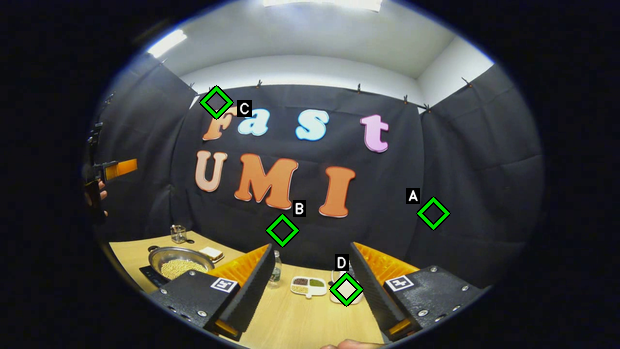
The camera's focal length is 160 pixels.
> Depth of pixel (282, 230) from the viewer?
83.1 cm
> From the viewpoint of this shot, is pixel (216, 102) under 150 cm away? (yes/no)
Yes
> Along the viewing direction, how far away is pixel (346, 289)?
40.2 cm
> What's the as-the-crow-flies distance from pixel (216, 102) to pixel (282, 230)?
128.4 cm
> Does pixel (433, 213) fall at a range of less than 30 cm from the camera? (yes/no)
No
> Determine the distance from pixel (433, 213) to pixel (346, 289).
66.7 cm
